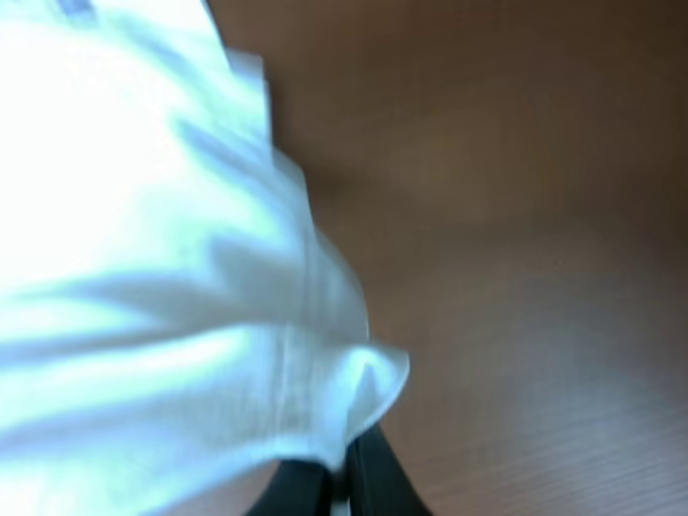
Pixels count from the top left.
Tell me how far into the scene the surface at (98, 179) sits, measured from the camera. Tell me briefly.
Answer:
Depth: 29.5 centimeters.
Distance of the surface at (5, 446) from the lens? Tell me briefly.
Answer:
Maybe 30.4 centimeters.
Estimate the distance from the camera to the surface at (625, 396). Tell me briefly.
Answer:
Around 32.8 centimeters.
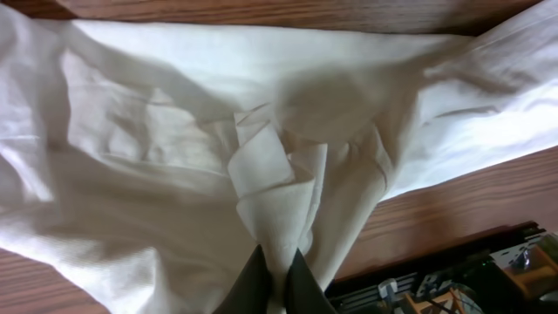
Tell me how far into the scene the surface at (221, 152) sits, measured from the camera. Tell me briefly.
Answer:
Depth: 21.1 centimeters.
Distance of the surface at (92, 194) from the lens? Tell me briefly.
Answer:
Maybe 19.5 centimeters.
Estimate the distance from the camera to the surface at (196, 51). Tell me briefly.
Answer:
Around 17.3 centimeters.
